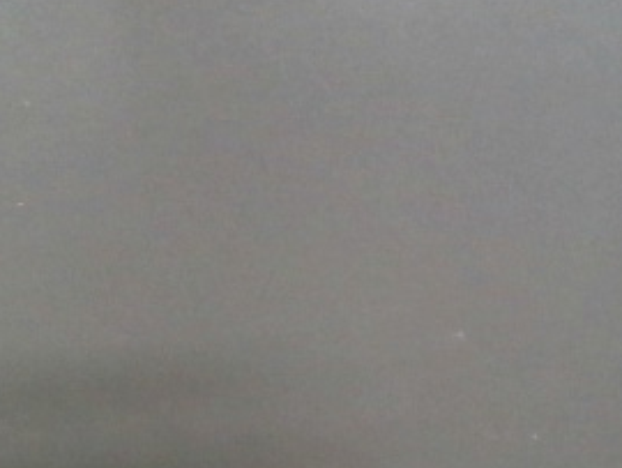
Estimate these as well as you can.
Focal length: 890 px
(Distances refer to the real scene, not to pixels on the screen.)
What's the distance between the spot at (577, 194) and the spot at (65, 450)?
37.2 cm.
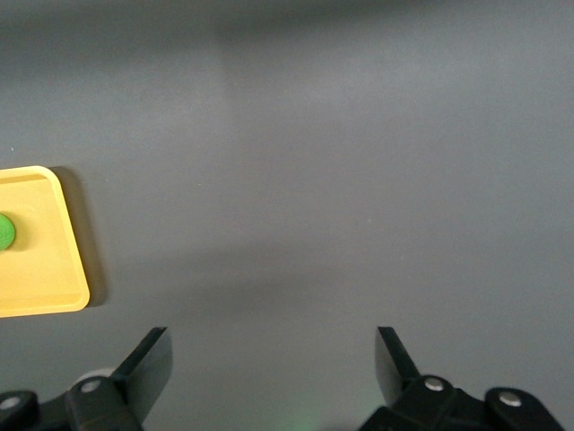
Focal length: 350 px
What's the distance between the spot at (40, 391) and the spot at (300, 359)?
54.2 cm.
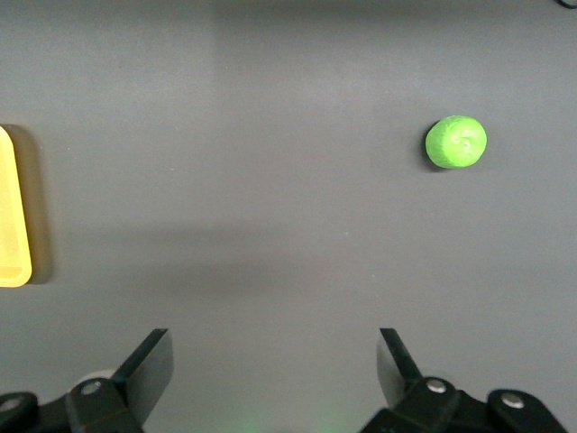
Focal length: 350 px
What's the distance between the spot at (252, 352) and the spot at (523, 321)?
47.0 cm.
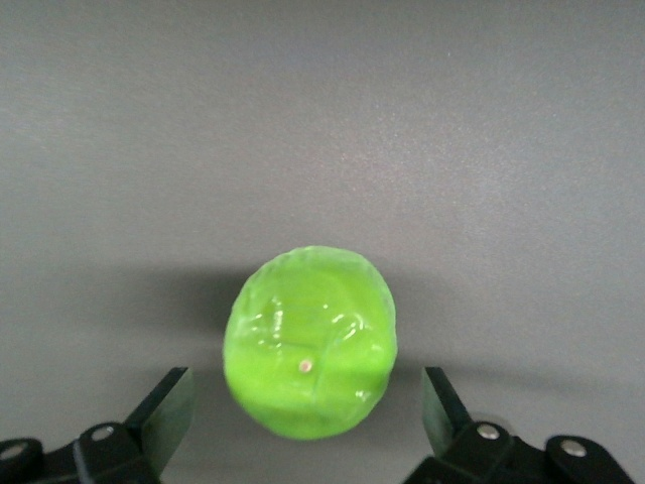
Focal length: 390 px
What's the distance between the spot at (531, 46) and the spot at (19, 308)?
28.5 cm.
